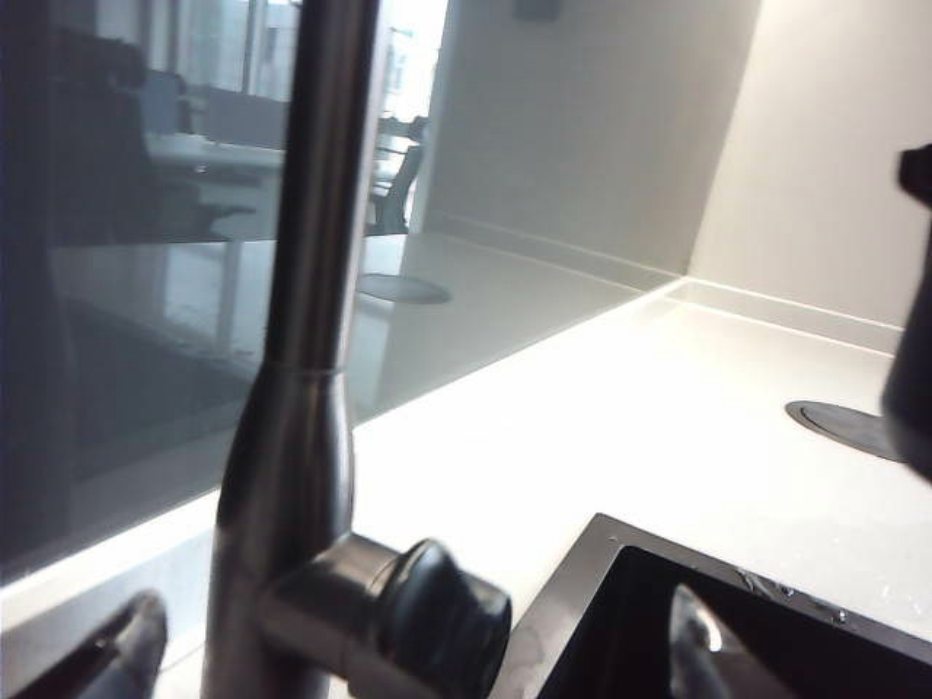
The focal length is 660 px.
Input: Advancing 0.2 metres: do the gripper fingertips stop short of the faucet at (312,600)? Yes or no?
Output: No
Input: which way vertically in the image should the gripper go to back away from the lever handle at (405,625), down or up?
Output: Up
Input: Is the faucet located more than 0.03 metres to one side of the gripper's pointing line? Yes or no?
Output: Yes
